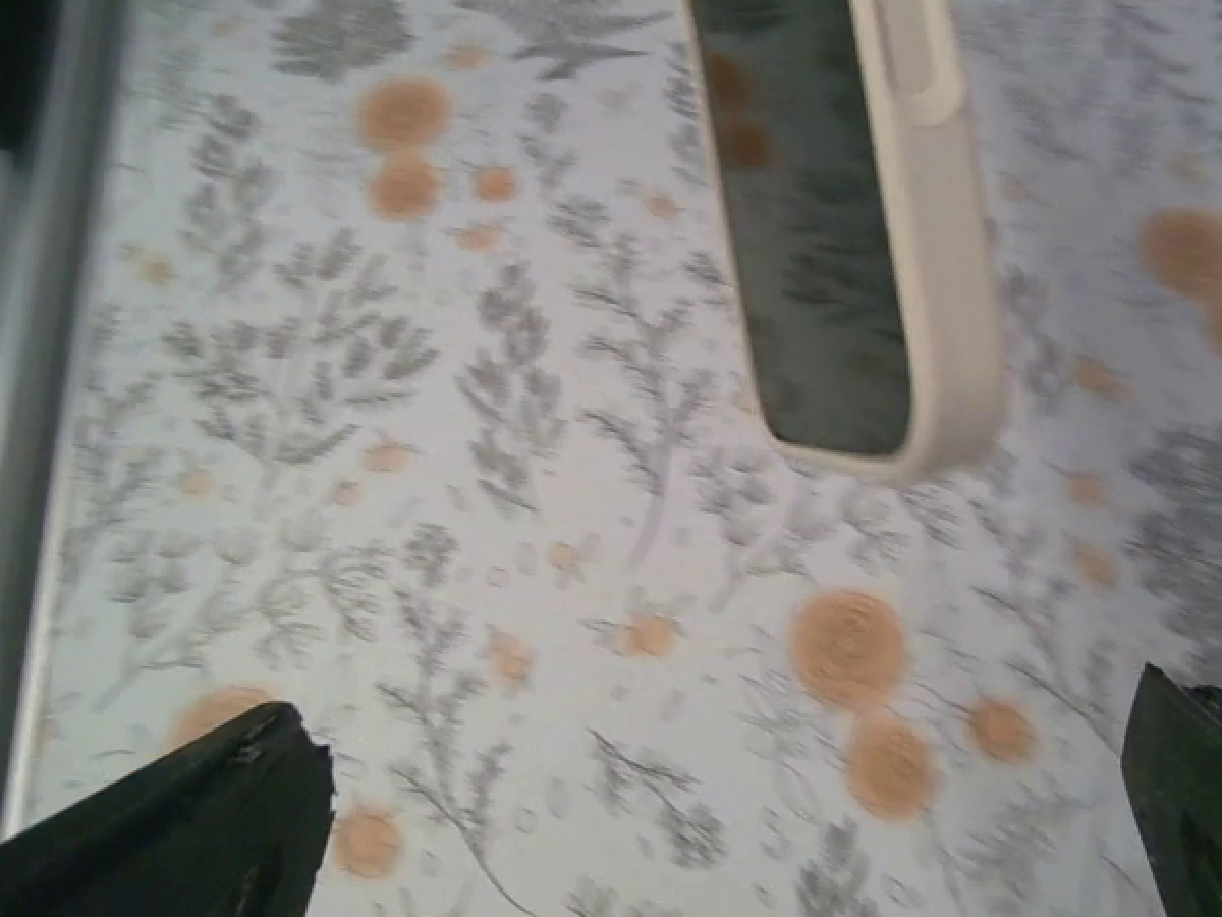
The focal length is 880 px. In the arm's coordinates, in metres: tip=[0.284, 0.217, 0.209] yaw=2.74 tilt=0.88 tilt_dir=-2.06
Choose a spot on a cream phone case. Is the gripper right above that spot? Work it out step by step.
Cream phone case: pixel (966, 367)
Where the gripper would land: (689, 803)
Error right in the image: about 0.024 m
Error up in the image: about 0.039 m
Image right, in the arm's axes = (cos(yaw), sin(yaw)) = (cos(2.74), sin(2.74)) = (-0.920, 0.391)
Image up, in the arm's axes = (-sin(yaw), cos(yaw)) = (-0.391, -0.920)
Move = error right * image right + error up * image up = 0.024 * (-0.920, 0.391) + 0.039 * (-0.391, -0.920) = (-0.037, -0.026) m
Target = tip + move = (0.284, 0.217) + (-0.037, -0.026) = (0.247, 0.191) m
Distance to move = sqrt((-0.037)^2 + (-0.026)^2) = 0.045 m
Lined up (within 0.02 m)? 0.045 >= 0.02, so no
